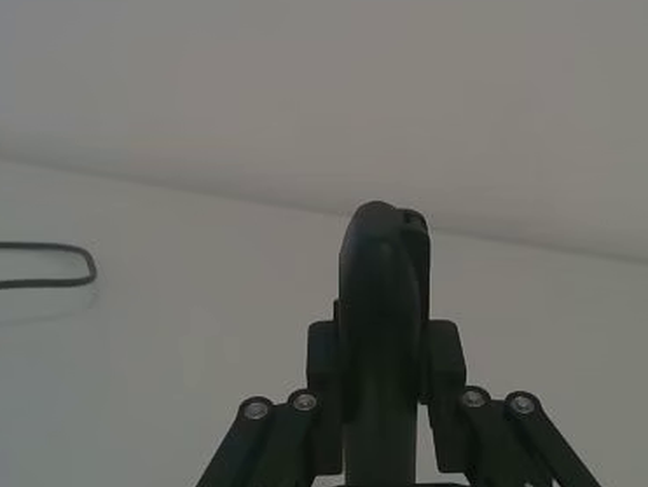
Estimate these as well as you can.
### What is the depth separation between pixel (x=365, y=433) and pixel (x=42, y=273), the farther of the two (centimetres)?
35.1

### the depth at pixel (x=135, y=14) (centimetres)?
60.1

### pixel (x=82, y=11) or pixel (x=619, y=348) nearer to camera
pixel (x=619, y=348)

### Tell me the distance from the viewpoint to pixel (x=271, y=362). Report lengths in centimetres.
41.8

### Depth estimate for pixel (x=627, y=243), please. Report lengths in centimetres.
54.8

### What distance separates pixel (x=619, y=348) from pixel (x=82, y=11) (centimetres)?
52.5

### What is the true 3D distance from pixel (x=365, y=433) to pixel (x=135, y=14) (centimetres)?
53.4

